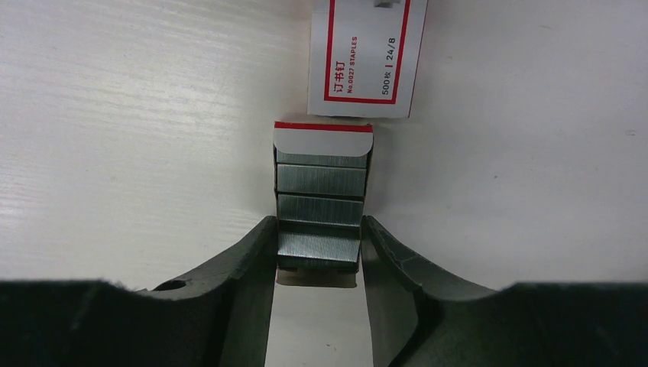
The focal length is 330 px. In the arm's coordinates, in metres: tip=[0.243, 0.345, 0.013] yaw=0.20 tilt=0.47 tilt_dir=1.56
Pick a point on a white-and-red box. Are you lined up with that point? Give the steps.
White-and-red box: at (365, 36)
Spot straight below the gripper: (318, 221)
Gap right in the image ≈ 0.015 m
Gap up in the image ≈ 0.076 m
Image right, in the arm's axes = (cos(yaw), sin(yaw)) = (cos(0.20), sin(0.20)) = (0.980, 0.199)
Image up, in the arm's axes = (-sin(yaw), cos(yaw)) = (-0.199, 0.980)
Move = gap right * image right + gap up * image up = 0.015 * (0.980, 0.199) + 0.076 * (-0.199, 0.980) = (0.000, 0.077) m
Target = tip + move = (0.243, 0.345) + (0.000, 0.077) = (0.243, 0.422) m
Distance to move = sqrt(0.000^2 + 0.077^2) = 0.077 m
Lined up (within 0.02 m)? 0.077 >= 0.02, so no
